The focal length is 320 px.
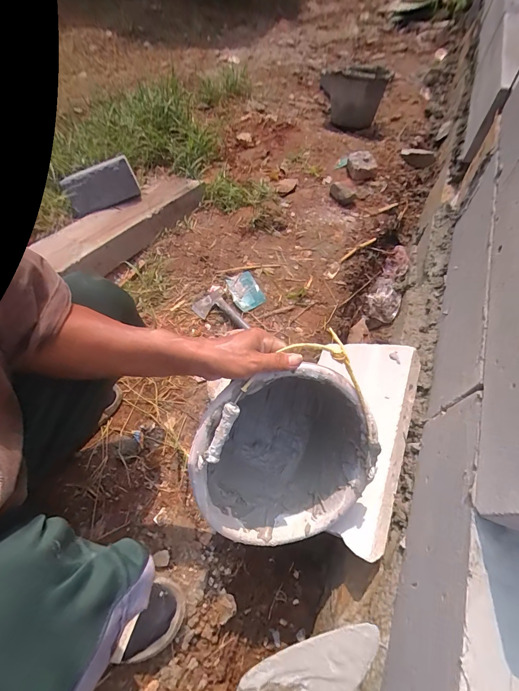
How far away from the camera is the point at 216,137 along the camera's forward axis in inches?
50.70

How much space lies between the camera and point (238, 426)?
615mm

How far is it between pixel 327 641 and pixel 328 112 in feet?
6.613

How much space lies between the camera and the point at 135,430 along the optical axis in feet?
2.173

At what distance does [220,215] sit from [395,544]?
1.002 m

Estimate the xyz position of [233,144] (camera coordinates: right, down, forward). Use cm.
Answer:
(-11.5, -89.7, 142.6)

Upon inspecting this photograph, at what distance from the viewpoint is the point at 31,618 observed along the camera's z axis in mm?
190

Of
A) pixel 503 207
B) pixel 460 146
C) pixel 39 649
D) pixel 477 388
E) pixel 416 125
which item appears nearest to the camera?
pixel 39 649

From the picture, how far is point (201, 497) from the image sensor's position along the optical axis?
435 millimetres

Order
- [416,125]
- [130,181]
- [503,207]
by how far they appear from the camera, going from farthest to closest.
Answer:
[416,125]
[130,181]
[503,207]

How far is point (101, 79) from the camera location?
78.46 inches

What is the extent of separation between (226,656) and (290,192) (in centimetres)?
123.2

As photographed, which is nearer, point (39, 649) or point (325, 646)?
point (39, 649)

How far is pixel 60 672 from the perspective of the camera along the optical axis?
189 millimetres

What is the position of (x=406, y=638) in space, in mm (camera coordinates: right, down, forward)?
(191, 379, 414)

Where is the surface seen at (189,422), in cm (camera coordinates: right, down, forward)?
(-14.4, 15.9, 65.9)

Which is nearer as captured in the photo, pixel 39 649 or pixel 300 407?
pixel 39 649

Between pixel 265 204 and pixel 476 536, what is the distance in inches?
37.42

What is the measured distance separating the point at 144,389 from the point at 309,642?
54.5cm

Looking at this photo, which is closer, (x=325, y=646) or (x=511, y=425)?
(x=325, y=646)

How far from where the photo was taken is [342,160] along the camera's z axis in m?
1.202

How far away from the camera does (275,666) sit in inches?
12.18

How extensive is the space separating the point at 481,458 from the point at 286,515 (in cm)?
29.5
